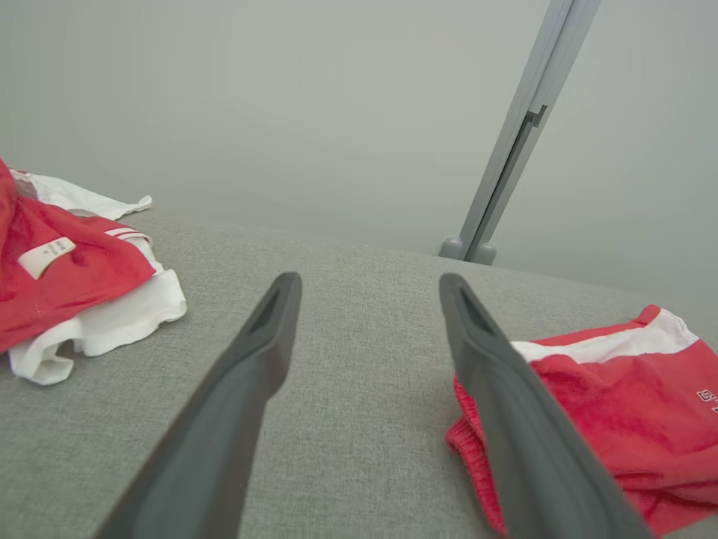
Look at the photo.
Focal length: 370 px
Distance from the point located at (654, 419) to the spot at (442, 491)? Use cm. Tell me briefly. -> Just about 12.5cm.
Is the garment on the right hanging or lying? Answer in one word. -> Lying
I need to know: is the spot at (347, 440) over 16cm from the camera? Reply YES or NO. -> YES
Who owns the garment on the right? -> Can't tell from the photo.
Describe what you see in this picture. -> Two red and white pieces of clothing lie on a grey fabric surface, one at each side, with your two grey gripper fingers in front and a pale wall or panel behind.
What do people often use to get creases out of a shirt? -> An iron.
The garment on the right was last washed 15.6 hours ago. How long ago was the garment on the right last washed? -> It was last washed 15.6 hours ago.
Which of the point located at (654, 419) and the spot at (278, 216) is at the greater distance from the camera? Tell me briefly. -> Looks like the spot at (278, 216).
